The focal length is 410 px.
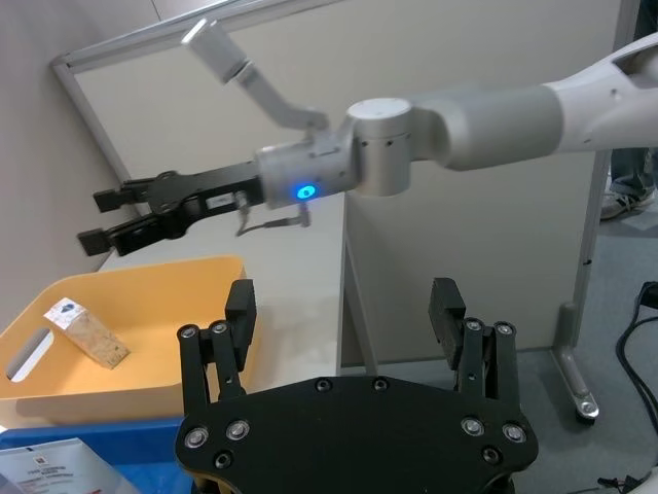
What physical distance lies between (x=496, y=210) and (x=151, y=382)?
2.707 ft

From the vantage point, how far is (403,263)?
1.089 m

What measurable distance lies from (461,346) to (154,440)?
39.0 cm

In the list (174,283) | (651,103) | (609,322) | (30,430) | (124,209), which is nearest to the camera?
(651,103)

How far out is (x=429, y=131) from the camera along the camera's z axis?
38.1 centimetres

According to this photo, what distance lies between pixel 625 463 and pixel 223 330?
131.1 centimetres

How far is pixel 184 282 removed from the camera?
0.581 m

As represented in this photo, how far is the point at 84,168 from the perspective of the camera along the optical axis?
83.8 cm

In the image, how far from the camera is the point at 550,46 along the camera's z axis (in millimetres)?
749

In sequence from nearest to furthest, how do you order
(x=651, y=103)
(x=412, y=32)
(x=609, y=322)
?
(x=651, y=103) < (x=412, y=32) < (x=609, y=322)

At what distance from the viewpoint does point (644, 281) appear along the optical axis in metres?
1.550

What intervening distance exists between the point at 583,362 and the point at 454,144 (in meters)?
1.273

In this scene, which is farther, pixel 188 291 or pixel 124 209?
pixel 124 209

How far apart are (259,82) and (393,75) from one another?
1.812 feet

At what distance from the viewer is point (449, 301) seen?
16.5 centimetres

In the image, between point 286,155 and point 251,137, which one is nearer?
point 286,155

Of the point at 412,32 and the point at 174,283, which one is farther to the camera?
the point at 412,32

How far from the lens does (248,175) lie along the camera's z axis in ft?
1.127

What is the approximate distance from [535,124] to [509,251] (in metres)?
0.770

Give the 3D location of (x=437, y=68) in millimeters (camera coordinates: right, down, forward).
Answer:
(212, -346, 777)

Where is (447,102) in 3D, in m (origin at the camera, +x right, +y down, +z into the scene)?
(0.109, -0.132, 0.367)

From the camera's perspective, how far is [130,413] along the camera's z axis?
1.342 ft

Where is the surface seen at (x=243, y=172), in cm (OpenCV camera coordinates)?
(-7.3, -6.5, 35.0)
